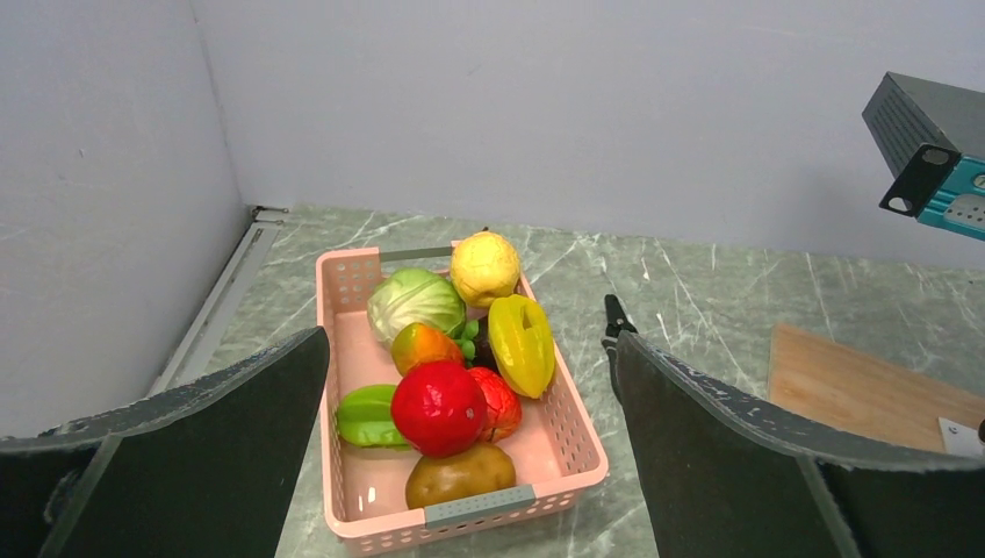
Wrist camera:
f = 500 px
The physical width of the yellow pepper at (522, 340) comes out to 5.5 cm.
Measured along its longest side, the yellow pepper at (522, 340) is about 9.5 cm.
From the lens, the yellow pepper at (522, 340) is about 44.3 cm away.
